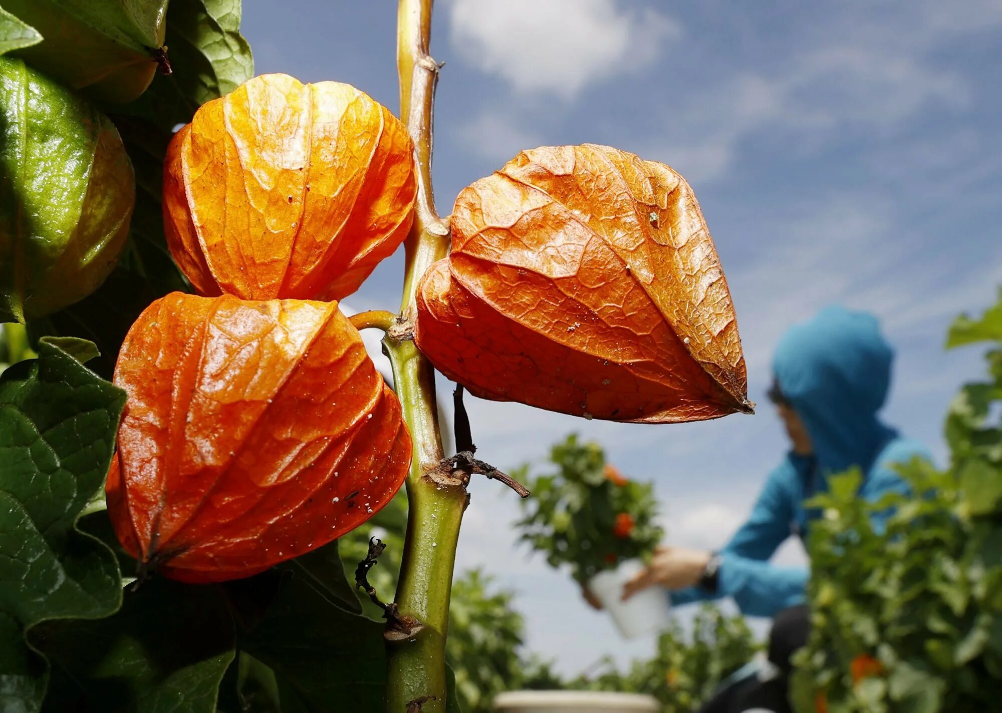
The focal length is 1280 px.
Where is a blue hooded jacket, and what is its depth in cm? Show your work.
Location: (839, 441)
Opposite edges: (746, 613), (872, 318)
Size in the image = sqrt((872 - 746)**2 + (613 - 318)**2) = 321 px
Actual size ~ 60.3 cm
Distance = focal length * actual size / size in the image = 1280 * 60.3 / 321 = 240.4 cm
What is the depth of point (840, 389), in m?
2.381
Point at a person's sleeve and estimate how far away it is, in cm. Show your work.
Location: (754, 558)
Opposite edges: (738, 606), (786, 465)
Size in the image = sqrt((786 - 738)**2 + (606 - 465)**2) = 149 px
Actual size ~ 28.1 cm
Distance = focal length * actual size / size in the image = 1280 * 28.1 / 149 = 241.4 cm
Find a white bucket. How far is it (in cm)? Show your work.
Location: (633, 607)
Opposite edges: (599, 572), (662, 629)
Size in the image = sqrt((662 - 599)**2 + (629 - 572)**2) = 85 px
Actual size ~ 14.4 cm
Distance = focal length * actual size / size in the image = 1280 * 14.4 / 85 = 216.8 cm
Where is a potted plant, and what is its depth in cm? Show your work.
Location: (596, 530)
Opposite edges: (552, 448), (650, 631)
Size in the image = sqrt((650 - 552)**2 + (631 - 448)**2) = 208 px
Actual size ~ 35.7 cm
Distance = focal length * actual size / size in the image = 1280 * 35.7 / 208 = 219.7 cm
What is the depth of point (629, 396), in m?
0.944
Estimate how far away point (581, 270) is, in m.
0.937
